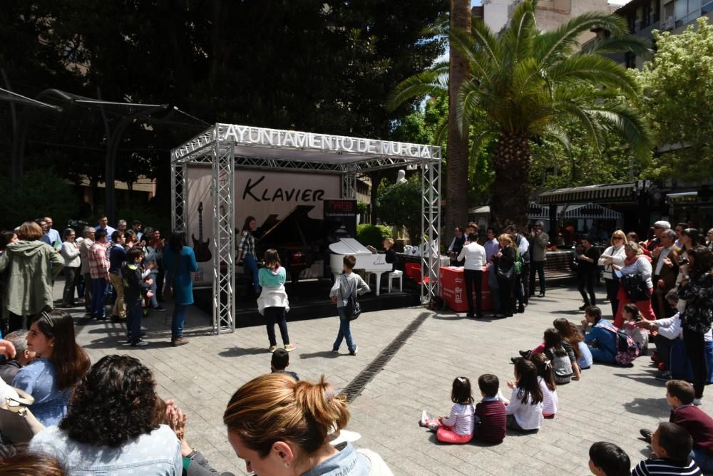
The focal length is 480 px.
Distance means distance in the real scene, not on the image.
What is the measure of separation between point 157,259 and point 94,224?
299 inches

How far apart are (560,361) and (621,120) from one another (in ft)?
33.4

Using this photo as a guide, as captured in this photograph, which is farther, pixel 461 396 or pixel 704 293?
pixel 704 293

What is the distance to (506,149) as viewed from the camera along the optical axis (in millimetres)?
13938

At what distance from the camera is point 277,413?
1.45 m

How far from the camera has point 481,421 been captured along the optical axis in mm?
4512

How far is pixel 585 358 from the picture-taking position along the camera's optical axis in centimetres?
675

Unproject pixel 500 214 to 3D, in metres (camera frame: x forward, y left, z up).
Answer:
(14.11, -4.22, 0.70)

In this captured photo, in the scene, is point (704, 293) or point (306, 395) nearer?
point (306, 395)

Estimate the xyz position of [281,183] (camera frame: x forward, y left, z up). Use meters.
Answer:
(14.98, 2.31, 1.69)

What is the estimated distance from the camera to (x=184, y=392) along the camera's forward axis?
581 centimetres

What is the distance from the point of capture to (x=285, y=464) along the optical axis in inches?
57.5

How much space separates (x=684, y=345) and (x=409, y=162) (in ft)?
23.9

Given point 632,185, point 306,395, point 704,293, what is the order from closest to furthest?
point 306,395 → point 704,293 → point 632,185

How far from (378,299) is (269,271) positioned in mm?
4507

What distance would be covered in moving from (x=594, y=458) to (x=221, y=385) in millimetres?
4408

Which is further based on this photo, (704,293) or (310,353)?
(310,353)

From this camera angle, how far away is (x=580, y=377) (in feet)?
20.8

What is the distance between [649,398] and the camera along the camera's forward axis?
5.67 m

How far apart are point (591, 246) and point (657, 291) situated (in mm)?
2208

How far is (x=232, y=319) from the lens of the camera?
9023 millimetres

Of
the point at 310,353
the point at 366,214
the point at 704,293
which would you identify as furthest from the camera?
the point at 366,214

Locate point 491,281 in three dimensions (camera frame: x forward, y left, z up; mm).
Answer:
(10531, -2946, -940)
